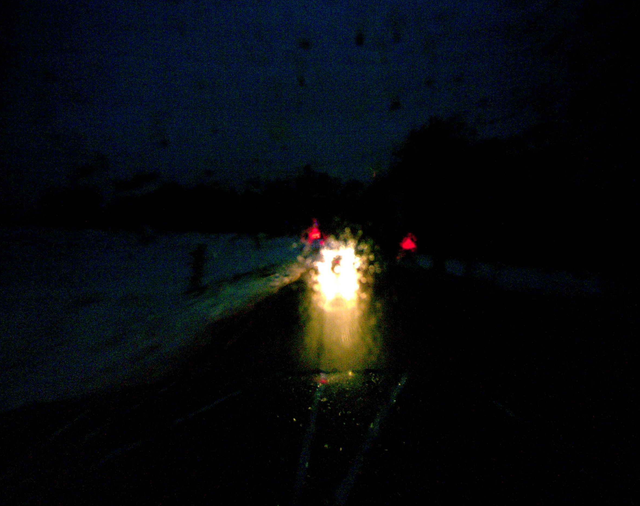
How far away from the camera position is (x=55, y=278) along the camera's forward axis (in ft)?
29.9

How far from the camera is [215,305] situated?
259 inches

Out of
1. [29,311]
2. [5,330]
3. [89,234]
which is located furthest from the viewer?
[89,234]

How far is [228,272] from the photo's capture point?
1290 cm

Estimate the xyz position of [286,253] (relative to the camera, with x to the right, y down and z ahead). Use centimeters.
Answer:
(-381, 2, 2813)

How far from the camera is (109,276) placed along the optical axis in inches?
404

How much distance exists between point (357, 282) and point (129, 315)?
8723mm

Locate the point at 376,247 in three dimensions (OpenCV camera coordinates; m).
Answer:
(16.61, -1.81, 72.96)

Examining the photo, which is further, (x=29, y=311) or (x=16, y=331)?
(x=29, y=311)

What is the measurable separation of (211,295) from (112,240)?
28.8m

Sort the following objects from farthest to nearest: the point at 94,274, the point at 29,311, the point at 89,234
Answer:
1. the point at 89,234
2. the point at 94,274
3. the point at 29,311

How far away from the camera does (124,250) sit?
69.1ft

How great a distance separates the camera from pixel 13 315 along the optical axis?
5.06 m

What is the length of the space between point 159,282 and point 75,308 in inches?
138

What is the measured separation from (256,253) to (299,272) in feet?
38.6

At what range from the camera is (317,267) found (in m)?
18.5

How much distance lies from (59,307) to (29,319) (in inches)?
32.5

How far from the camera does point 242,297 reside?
755 cm

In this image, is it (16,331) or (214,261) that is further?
(214,261)

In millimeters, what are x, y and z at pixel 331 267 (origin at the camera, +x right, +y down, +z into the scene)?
(918, 1136, 19122)

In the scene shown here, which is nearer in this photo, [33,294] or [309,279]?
[33,294]

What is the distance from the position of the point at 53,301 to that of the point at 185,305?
306 cm

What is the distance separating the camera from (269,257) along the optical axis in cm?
2208
